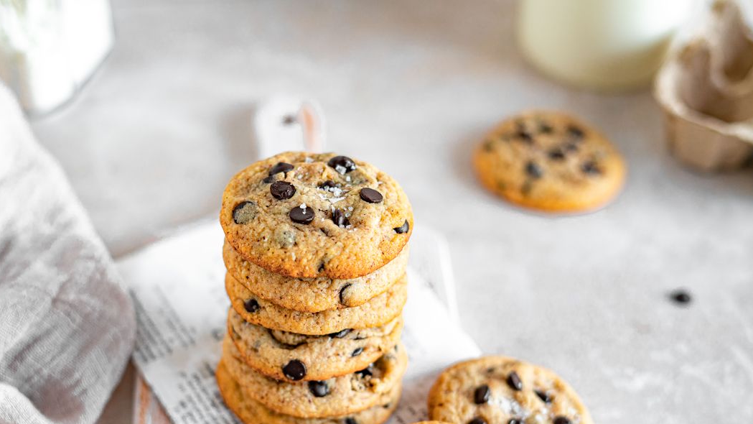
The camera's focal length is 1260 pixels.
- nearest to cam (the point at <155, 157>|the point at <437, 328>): the point at <437, 328>
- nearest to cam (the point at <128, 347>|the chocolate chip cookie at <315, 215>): the chocolate chip cookie at <315, 215>
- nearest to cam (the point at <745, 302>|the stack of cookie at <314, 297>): the stack of cookie at <314, 297>
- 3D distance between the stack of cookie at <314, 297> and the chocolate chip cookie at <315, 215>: 3.1 cm
